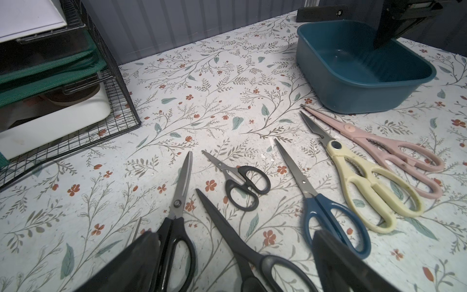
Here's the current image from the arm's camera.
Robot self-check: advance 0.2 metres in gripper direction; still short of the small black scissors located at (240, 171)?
no
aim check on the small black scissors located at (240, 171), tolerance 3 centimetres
no
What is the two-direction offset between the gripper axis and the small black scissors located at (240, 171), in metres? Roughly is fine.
0.01 to the right, 0.05 down
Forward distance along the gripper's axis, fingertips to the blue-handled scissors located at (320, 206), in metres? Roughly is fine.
0.08
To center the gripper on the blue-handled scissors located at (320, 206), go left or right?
right
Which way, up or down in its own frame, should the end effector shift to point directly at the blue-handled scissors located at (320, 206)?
down
